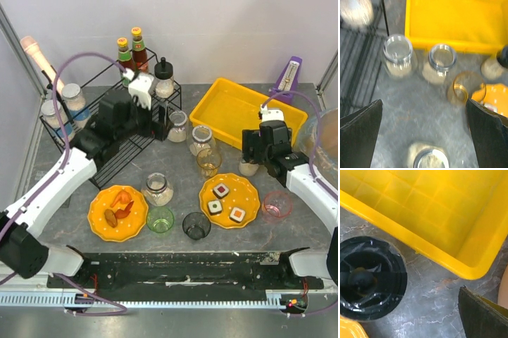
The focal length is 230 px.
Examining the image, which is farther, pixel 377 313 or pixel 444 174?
pixel 444 174

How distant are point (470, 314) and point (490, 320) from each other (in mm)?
27

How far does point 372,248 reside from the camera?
15.6 centimetres

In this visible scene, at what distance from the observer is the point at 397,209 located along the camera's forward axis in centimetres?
27.4

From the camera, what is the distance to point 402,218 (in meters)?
0.274

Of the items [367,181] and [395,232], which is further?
[367,181]

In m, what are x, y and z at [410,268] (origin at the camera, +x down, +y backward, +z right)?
(0.018, -0.275, -0.016)

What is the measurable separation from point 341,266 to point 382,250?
3.1 centimetres

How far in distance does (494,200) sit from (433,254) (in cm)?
11.6

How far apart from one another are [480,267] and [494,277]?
0.261 ft

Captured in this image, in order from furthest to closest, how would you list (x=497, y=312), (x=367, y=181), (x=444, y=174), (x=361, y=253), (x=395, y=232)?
(x=444, y=174) > (x=367, y=181) > (x=395, y=232) > (x=361, y=253) > (x=497, y=312)

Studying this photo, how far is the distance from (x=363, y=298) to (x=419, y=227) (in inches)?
5.63

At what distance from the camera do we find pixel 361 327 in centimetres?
23.6

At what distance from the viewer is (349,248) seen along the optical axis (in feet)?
0.509

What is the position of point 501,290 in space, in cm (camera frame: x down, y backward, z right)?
(4.3, -27.8, 9.0)

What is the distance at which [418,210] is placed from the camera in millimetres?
279

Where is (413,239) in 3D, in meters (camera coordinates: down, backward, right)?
(-0.013, -0.215, -0.010)

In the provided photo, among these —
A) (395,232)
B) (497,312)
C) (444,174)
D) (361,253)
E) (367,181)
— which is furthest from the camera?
(444,174)

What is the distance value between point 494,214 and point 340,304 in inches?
7.37

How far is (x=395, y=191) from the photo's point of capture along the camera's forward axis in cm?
27.4

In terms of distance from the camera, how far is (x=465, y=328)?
13.7cm

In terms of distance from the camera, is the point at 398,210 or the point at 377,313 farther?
the point at 398,210

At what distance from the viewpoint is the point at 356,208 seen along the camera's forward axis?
0.204m
